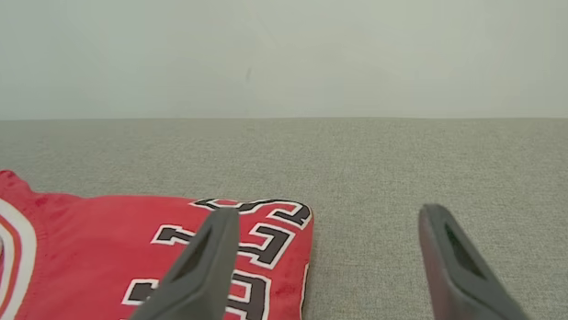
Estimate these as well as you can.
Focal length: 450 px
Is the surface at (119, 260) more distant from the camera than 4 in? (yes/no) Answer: yes
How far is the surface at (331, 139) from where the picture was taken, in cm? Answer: 41.9 cm.
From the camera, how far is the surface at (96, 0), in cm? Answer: 65.6 cm from the camera.
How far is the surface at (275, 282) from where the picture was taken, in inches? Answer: 8.4 in from the camera.
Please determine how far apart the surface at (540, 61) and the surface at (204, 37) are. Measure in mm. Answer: About 452 mm apart.
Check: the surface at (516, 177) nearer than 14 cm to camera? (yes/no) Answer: no
